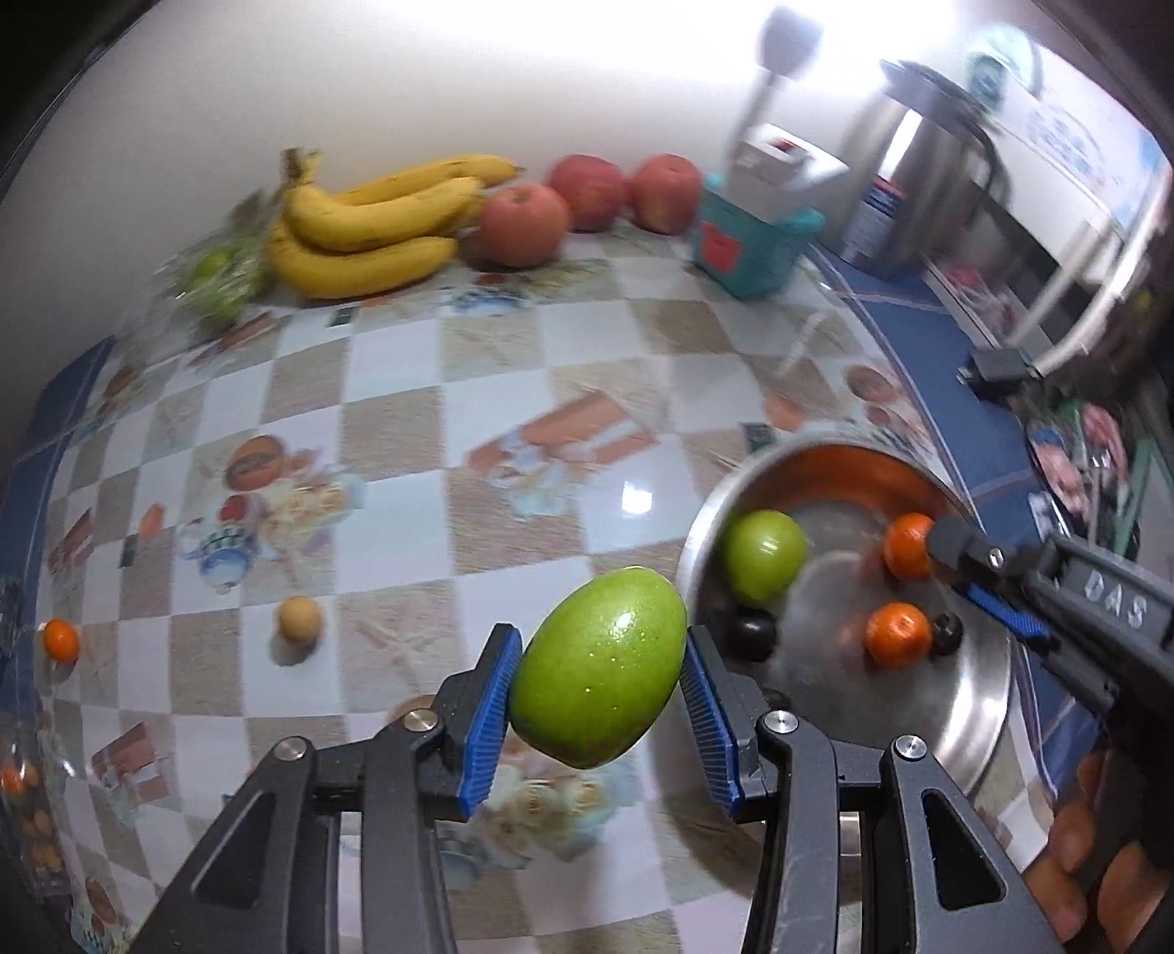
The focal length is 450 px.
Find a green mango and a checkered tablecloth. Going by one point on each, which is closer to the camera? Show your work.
Green mango: at (599, 666), depth ≈ 9.2 cm
Checkered tablecloth: at (412, 410), depth ≈ 25.0 cm
Comparison: 9.2 < 25.0
Answer: green mango
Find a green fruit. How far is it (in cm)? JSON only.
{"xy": [763, 553], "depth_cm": 19.3}
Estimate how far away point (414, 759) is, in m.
0.064
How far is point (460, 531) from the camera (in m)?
0.223
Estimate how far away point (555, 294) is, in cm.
29.9
